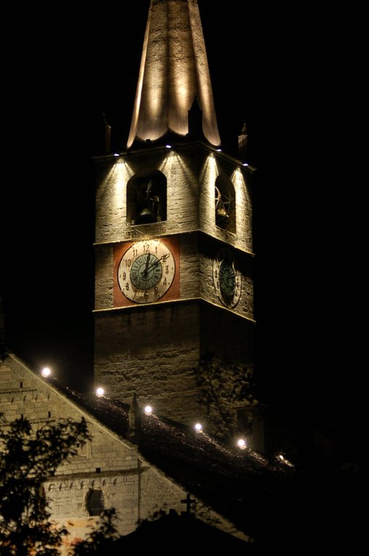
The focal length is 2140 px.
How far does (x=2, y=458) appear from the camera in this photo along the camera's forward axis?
56.6 m

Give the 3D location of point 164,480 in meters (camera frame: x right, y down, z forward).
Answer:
(-0.59, 5.89, 62.40)

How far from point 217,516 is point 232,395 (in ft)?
61.2

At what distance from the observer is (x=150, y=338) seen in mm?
79515

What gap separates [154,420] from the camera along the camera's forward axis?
7296 cm

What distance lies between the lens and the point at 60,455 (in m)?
56.8

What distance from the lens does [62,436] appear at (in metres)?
64.4

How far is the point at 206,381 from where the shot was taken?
77962mm

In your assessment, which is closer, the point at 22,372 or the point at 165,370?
the point at 22,372

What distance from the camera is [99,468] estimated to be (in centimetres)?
6323

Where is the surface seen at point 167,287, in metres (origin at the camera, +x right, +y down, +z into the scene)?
(-0.62, 0.35, 79.91)

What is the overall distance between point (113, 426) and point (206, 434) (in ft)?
35.4

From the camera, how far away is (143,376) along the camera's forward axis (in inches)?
3112

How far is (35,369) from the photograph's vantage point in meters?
65.4

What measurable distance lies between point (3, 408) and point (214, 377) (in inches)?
584

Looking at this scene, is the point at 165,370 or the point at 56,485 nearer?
the point at 56,485

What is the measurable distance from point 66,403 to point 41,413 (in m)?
0.82

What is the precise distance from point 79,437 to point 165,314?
655 inches

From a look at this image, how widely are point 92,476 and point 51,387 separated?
3164 mm

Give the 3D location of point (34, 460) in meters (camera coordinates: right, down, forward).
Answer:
(-4.00, 4.84, 56.94)
